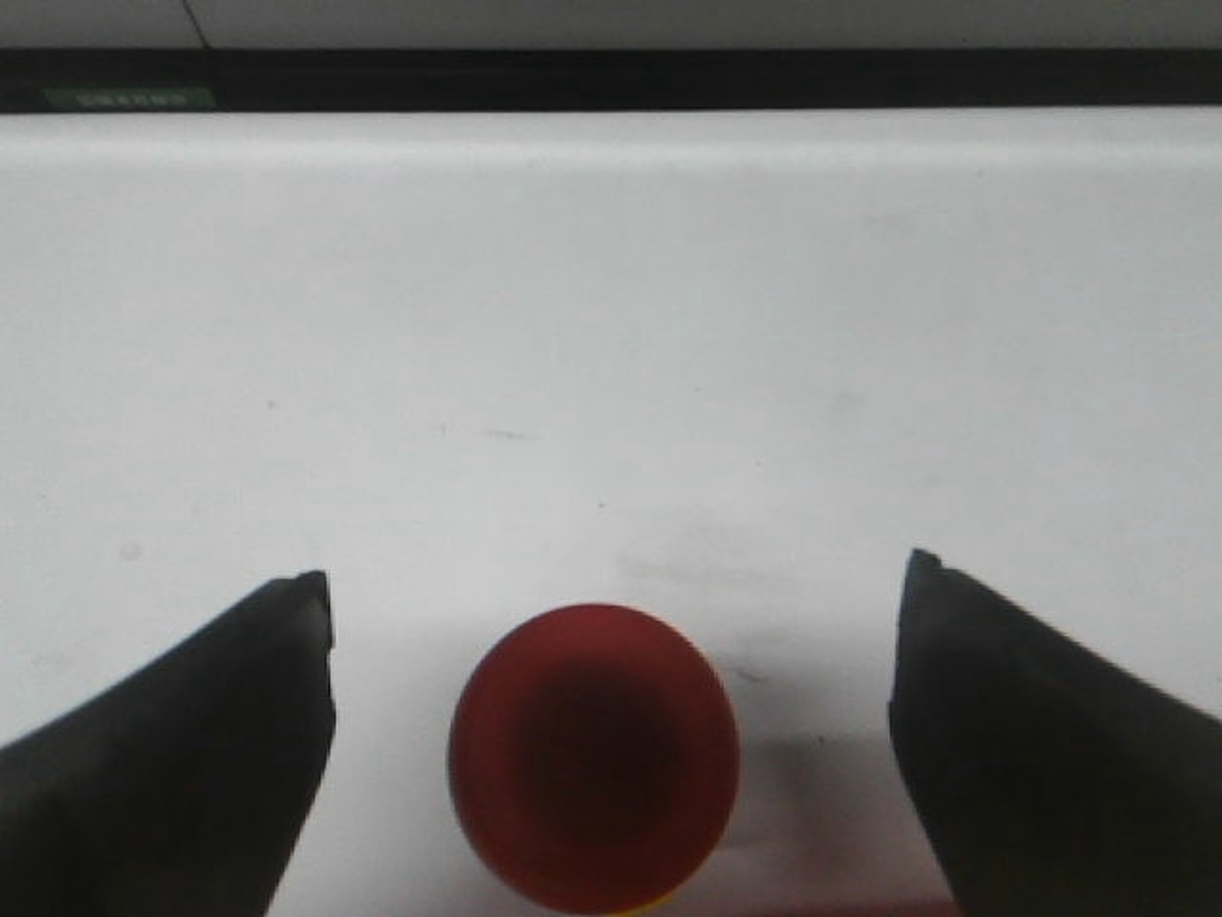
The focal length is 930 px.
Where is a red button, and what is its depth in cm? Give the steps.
Location: (592, 734)
Edge pixels: (449, 759), (737, 759)
Apparent span = 737 − 449 = 288 px
Actual span ≈ 3.9 cm
Distance from the camera = focal length × actual span ÷ apparent span = 930 × 3.9 ÷ 288 = 12.6 cm
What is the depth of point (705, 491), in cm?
21.8
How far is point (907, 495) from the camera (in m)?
0.220
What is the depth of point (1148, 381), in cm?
23.3
